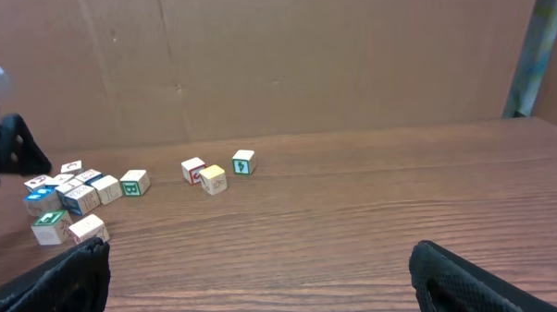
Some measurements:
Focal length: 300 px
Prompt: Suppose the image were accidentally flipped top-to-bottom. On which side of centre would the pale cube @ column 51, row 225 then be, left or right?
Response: left

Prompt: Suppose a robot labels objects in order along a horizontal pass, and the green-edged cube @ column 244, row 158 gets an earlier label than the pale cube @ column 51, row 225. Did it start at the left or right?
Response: right

